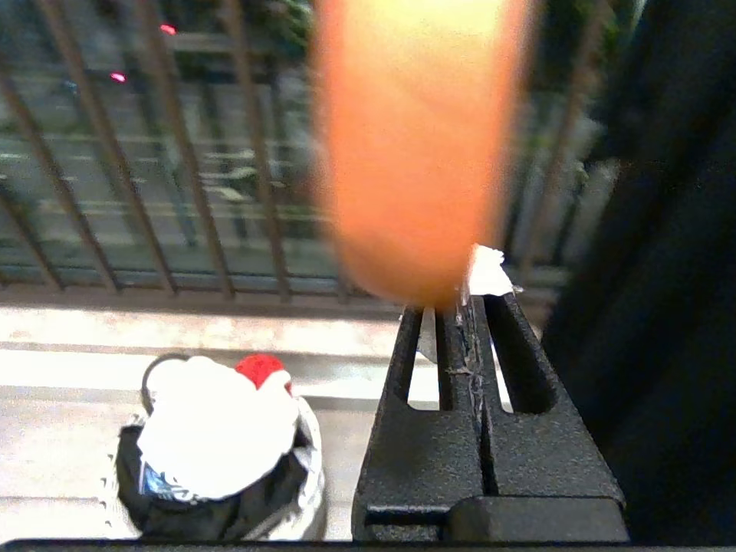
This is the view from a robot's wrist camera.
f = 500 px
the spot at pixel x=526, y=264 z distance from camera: 102.6 centimetres
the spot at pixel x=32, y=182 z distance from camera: 99.5 centimetres
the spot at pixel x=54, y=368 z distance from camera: 128.3 centimetres
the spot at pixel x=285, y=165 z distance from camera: 92.5 centimetres
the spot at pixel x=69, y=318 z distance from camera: 119.7 centimetres
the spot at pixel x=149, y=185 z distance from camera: 98.0 centimetres
